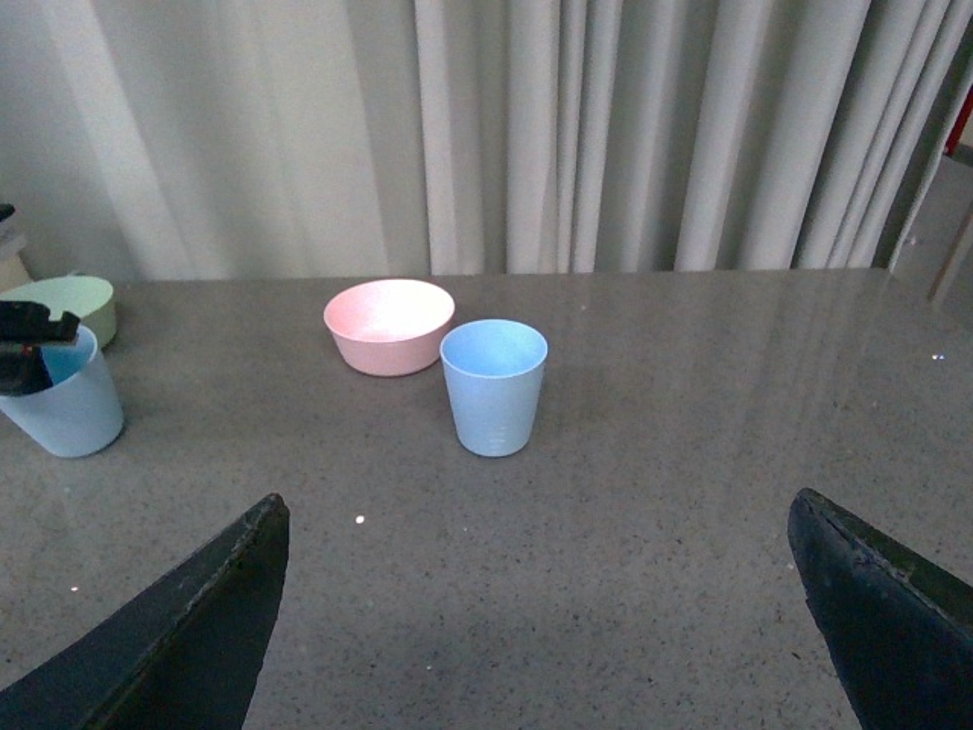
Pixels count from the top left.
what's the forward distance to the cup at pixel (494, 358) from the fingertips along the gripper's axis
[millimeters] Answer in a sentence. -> That'd be 339 millimetres.
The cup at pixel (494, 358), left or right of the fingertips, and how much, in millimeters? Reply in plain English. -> 3 millimetres to the left to line up with the cup at pixel (494, 358).
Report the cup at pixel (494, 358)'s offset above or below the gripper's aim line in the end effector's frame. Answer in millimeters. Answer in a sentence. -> For the arm to point straight at the cup at pixel (494, 358), its up/down shift in gripper coordinates is 158 millimetres down.
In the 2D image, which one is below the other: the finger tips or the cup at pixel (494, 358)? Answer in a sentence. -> In the 2D image, the finger tips are below the cup at pixel (494, 358).
